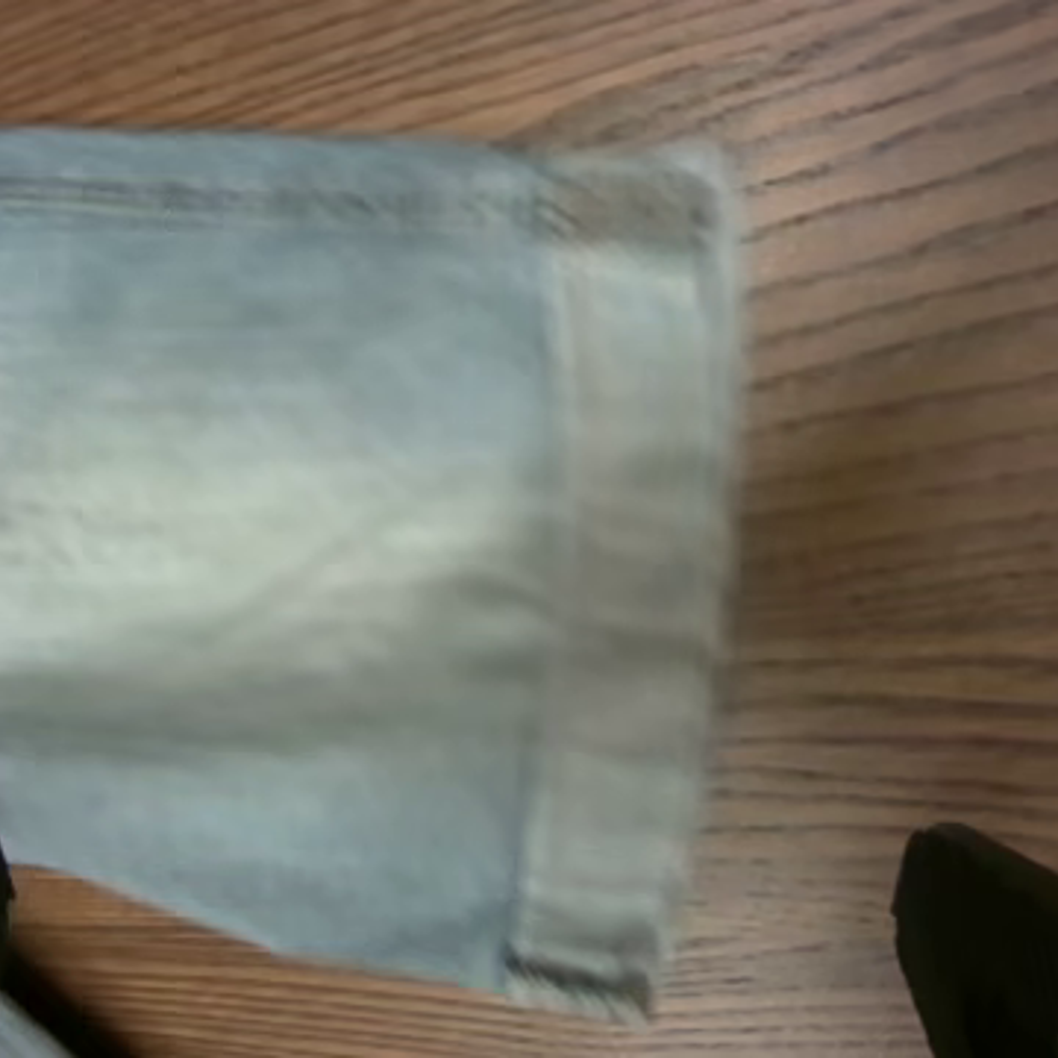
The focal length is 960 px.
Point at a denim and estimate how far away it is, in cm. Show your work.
Position in the image: (121, 474)
Edge pixels: (121, 135), (129, 893)
Apparent span = sqrt((129 - 121)^2 + (893 - 135)^2) = 758 px
Actual span: about 21.0 cm
Distance = focal length * actual span / apparent span = 960 * 21.0 / 758 = 26.6 cm
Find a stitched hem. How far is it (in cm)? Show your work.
Position in the image: (645, 342)
Edge pixels: (561, 579), (722, 589)
Apparent span = sqrt((722 - 561)^2 + (589 - 579)^2) = 161 px
Actual span: about 3.6 cm
Distance = focal length * actual span / apparent span = 960 * 3.6 / 161 = 21.5 cm
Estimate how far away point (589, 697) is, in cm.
22.3
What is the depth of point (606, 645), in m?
0.220
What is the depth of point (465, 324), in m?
0.217
